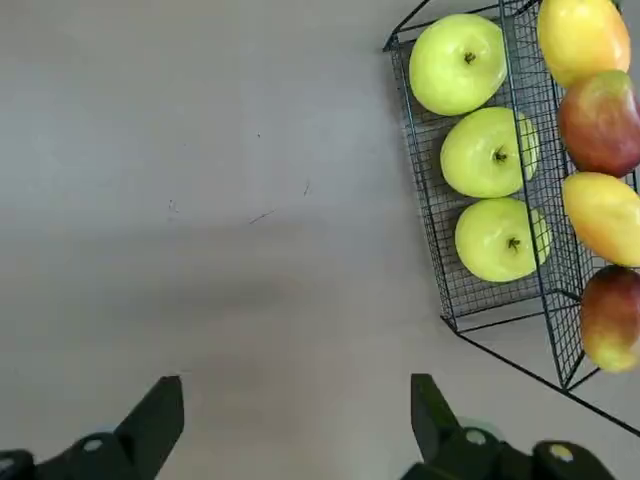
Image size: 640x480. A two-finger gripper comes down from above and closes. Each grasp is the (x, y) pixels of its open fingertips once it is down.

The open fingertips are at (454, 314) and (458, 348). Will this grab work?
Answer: Yes

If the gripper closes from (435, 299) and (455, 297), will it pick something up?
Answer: Yes

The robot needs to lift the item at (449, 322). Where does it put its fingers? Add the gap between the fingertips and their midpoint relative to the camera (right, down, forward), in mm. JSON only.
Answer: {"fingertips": [[433, 291], [456, 286]], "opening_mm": 34, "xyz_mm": [180, 69, 565]}

